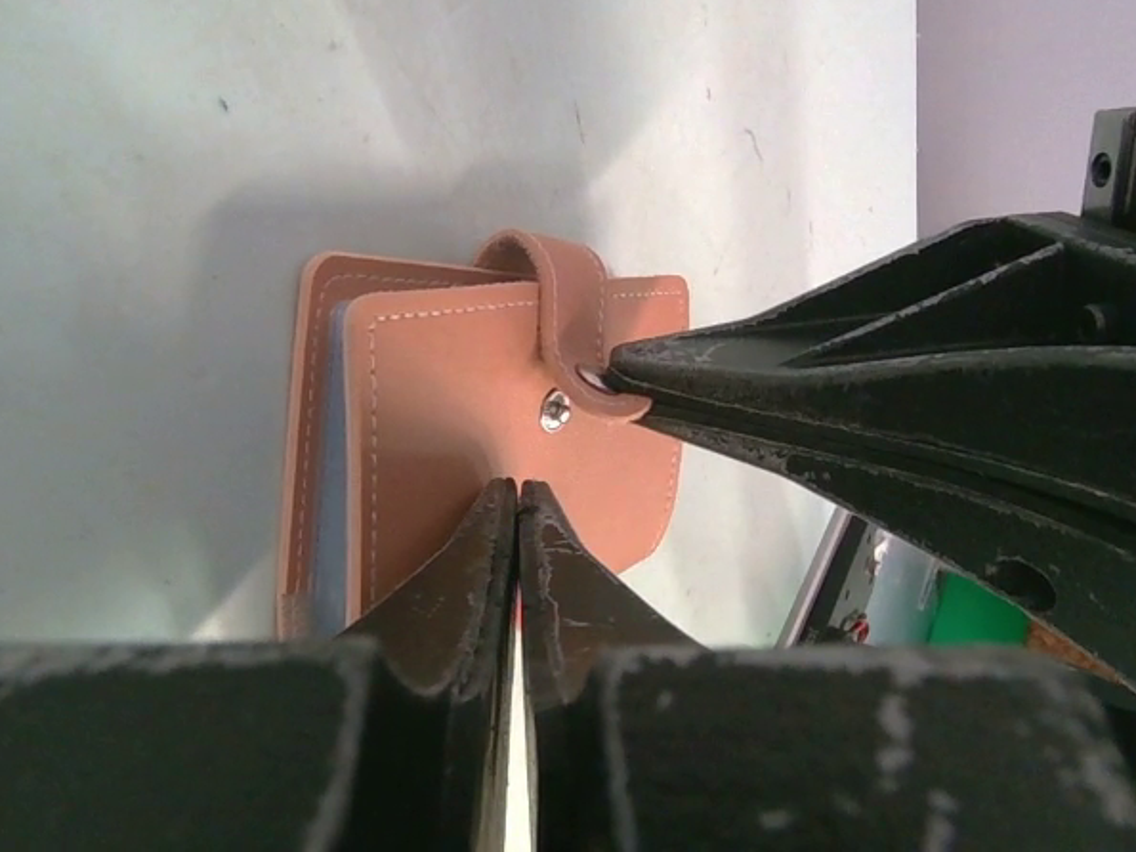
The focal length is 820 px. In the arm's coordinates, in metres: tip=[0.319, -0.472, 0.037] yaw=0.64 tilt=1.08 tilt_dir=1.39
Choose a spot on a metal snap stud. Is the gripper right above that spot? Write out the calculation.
Metal snap stud: at (554, 413)
Spot straight below the gripper: (515, 494)
Error right in the image ≈ 0.015 m
Error up in the image ≈ 0.011 m
Image right, in the arm's axes = (cos(yaw), sin(yaw)) = (cos(0.64), sin(0.64)) = (0.802, 0.597)
Image up, in the arm's axes = (-sin(yaw), cos(yaw)) = (-0.597, 0.802)
Move = error right × image right + error up × image up = 0.015 × (0.802, 0.597) + 0.011 × (-0.597, 0.802) = (0.005, 0.018) m
New position = tip + move = (0.319, -0.472) + (0.005, 0.018) = (0.324, -0.454) m
Distance to move = √(0.005² + 0.018²) = 0.019 m
Lined up (within 0.02 m)? 0.019 < 0.02, so yes
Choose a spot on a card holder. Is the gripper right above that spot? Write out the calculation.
Card holder: at (474, 413)
Spot straight below the gripper: (515, 494)
Error right in the image ≈ -0.008 m
Error up in the image ≈ 0.016 m
Image right, in the arm's axes = (cos(yaw), sin(yaw)) = (cos(0.64), sin(0.64)) = (0.802, 0.597)
Image up, in the arm's axes = (-sin(yaw), cos(yaw)) = (-0.597, 0.802)
Move = error right × image right + error up × image up = -0.008 × (0.802, 0.597) + 0.016 × (-0.597, 0.802) = (-0.016, 0.008) m
New position = tip + move = (0.319, -0.472) + (-0.016, 0.008) = (0.303, -0.464) m
Distance to move = √((-0.016)² + 0.008²) = 0.018 m
Lined up (within 0.02 m)? 0.018 < 0.02, so yes
